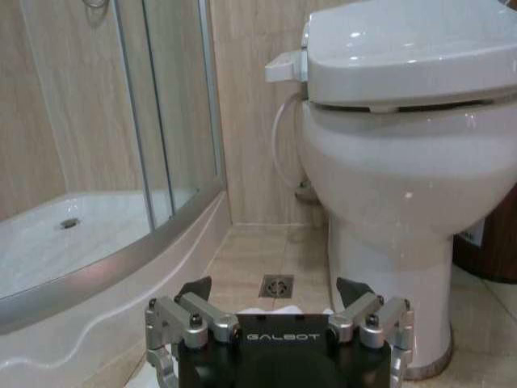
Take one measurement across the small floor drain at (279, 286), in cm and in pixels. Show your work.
Actual size: about 10.2 cm
Endpoints: (261, 286), (292, 286)
Size in the image = 292 - 261 = 31 px
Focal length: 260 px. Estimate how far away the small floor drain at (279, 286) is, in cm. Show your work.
Depth = focal length * actual size / size in the image = 260 * 10.2 / 31 = 85.5 cm
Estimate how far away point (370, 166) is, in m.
0.408
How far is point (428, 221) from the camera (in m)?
0.417
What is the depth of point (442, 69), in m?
0.324
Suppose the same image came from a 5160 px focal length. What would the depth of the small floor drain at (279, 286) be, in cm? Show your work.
Depth = focal length * actual size / size in the image = 5160 * 10.2 / 31 = 1697.8 cm
